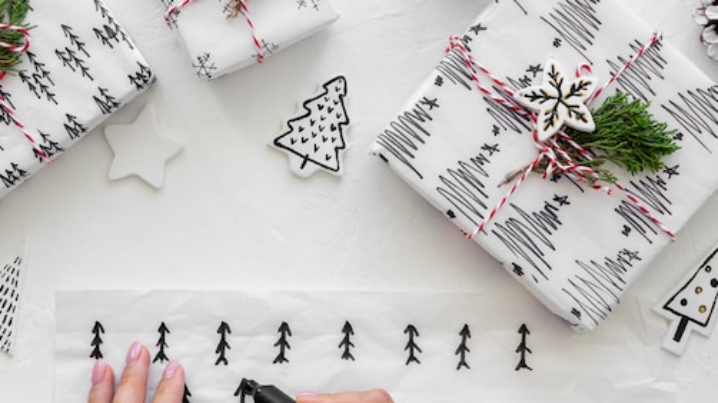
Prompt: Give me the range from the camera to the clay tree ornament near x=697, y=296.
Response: 33.6 inches

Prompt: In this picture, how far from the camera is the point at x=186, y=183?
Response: 32.6 inches

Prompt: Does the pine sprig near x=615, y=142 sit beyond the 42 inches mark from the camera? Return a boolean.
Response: False

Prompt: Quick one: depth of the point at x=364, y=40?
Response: 32.8 inches

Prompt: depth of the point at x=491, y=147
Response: 31.3 inches

